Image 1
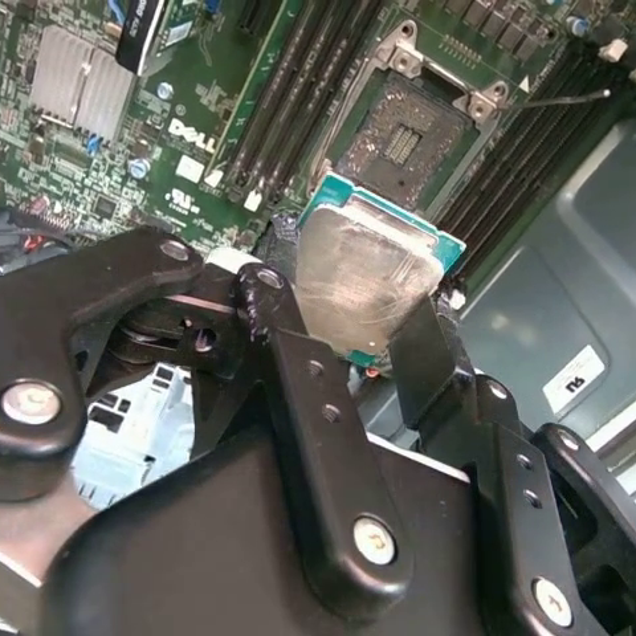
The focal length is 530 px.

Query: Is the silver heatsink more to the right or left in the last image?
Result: left
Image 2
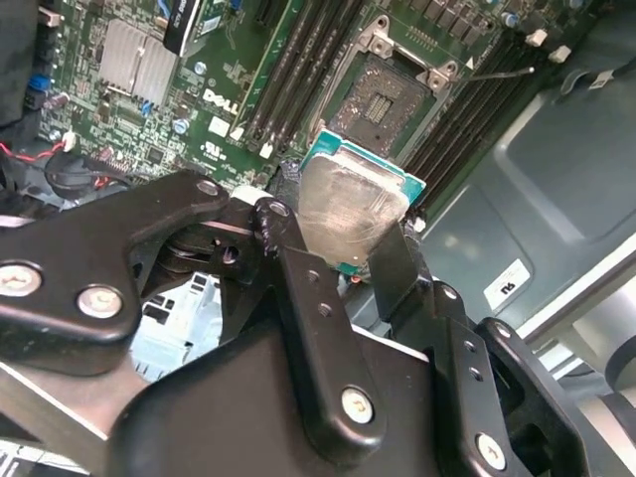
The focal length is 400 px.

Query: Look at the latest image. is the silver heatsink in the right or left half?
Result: left
